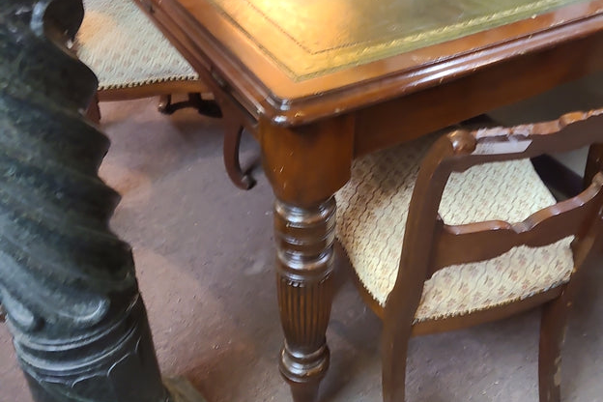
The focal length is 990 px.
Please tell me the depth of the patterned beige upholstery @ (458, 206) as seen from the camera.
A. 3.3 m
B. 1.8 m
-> B. 1.8 m
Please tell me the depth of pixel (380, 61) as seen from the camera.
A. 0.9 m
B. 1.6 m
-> B. 1.6 m
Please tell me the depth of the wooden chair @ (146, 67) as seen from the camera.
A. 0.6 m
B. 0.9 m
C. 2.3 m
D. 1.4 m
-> C. 2.3 m
